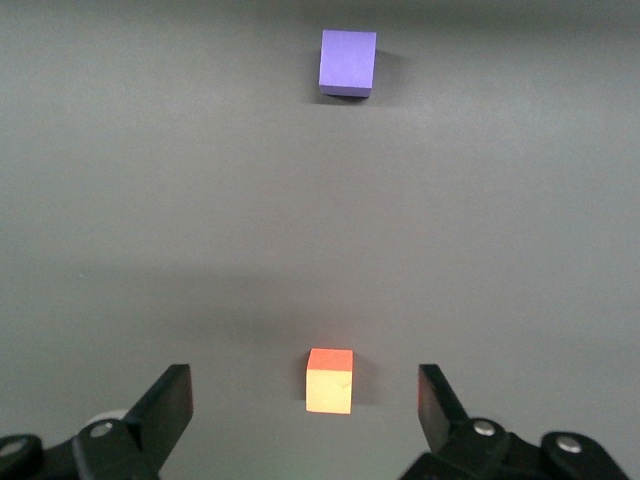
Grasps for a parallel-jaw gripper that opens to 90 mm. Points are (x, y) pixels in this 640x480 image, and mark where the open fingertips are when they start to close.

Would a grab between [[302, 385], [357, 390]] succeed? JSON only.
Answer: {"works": true}

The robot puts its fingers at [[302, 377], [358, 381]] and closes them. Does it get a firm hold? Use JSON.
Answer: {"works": true}

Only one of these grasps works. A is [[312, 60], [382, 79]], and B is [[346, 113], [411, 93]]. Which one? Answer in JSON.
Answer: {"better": "A", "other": "slips"}

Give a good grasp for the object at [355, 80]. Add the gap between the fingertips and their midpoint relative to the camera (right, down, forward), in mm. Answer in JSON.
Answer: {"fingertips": [[314, 65], [381, 69]], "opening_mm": 82, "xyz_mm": [31, -213, 472]}

